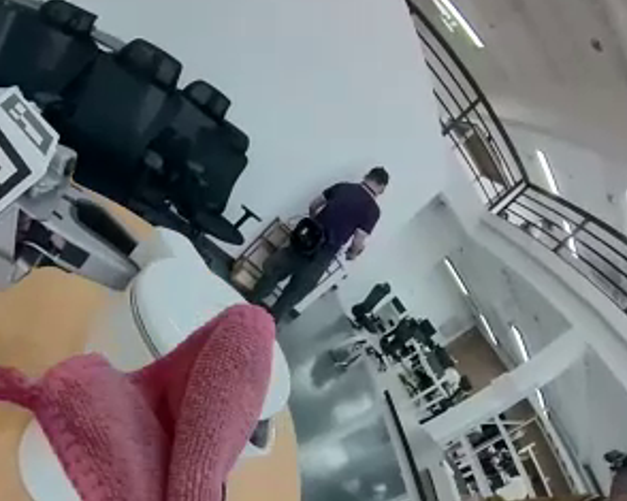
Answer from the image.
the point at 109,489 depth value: 5.4 cm
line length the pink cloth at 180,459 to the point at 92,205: 28.1 cm
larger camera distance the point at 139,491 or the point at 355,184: the point at 355,184
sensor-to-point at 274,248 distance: 312.9 cm
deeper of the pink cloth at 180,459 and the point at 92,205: the point at 92,205
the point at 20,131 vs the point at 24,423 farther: the point at 24,423
